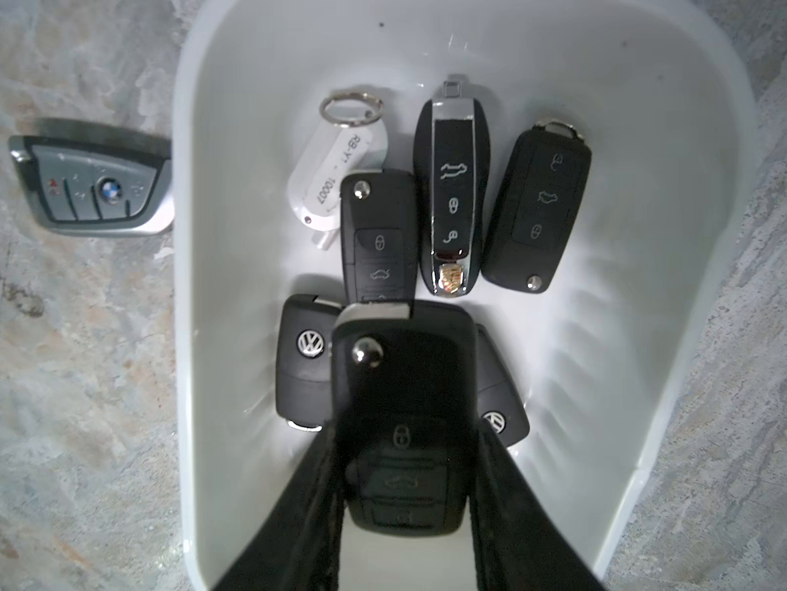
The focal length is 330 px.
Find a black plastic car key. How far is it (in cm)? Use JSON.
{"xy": [407, 419], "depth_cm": 8.3}
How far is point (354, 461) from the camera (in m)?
0.09
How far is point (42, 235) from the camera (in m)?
0.17
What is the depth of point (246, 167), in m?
0.13
